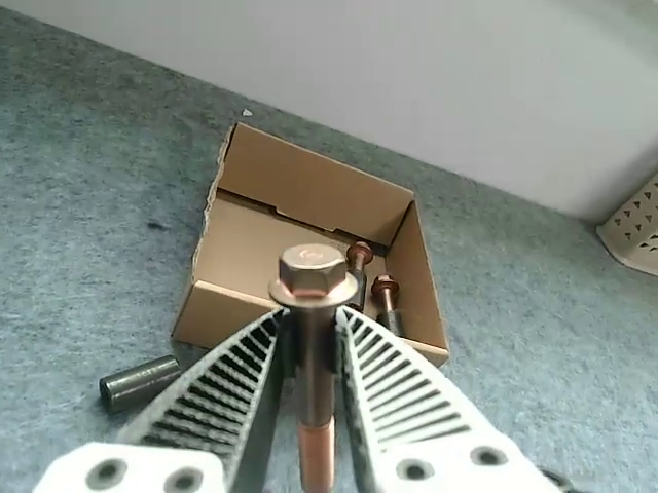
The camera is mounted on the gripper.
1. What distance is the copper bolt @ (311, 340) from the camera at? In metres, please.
0.117 meters
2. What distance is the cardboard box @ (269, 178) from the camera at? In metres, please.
0.345 meters
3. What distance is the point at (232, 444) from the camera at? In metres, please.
0.084 meters
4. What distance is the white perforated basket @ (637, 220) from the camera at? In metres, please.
0.589 meters
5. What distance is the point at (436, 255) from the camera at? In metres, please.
0.425 meters
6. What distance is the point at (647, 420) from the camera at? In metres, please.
0.397 meters
